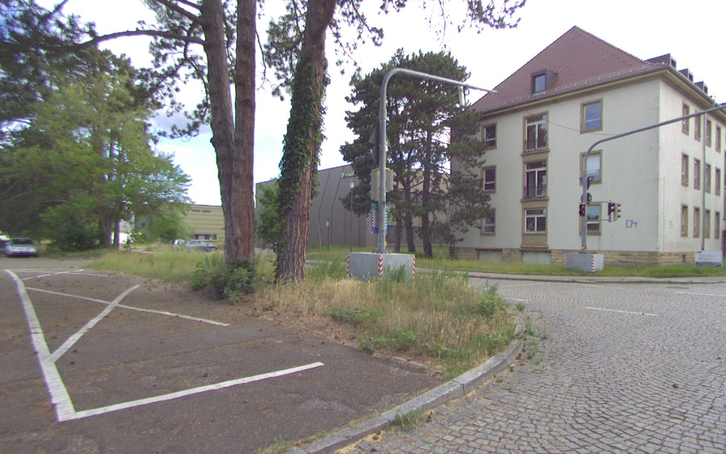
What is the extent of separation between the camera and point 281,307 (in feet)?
27.0

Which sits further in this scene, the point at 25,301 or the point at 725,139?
the point at 725,139

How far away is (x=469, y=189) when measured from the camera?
108 feet

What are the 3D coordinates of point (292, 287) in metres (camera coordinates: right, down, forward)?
(-1.55, 1.29, 9.96)

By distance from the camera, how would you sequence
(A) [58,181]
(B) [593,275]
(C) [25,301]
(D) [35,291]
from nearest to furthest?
(C) [25,301]
(D) [35,291]
(B) [593,275]
(A) [58,181]

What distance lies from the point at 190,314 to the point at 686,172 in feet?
118

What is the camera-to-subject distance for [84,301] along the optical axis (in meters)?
8.96

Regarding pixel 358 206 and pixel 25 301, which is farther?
pixel 358 206

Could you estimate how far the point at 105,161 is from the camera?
1361 inches

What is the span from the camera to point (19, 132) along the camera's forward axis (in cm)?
3612

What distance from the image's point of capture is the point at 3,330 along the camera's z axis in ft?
21.1

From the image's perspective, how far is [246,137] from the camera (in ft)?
34.0

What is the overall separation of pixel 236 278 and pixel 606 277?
17.0 metres

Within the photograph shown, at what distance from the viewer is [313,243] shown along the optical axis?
171 ft

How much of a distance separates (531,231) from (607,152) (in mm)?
7534

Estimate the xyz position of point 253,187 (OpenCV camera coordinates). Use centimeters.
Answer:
(-259, -91, 1074)

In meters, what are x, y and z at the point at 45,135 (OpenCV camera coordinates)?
(-25.29, -7.03, 36.19)

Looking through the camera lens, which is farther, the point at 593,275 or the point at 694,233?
the point at 694,233

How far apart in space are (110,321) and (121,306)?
1606 mm

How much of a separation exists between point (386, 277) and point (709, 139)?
119ft

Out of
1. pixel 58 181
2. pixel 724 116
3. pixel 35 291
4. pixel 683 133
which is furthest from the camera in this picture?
pixel 724 116

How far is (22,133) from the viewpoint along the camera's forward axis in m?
36.2

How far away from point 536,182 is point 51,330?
33888mm
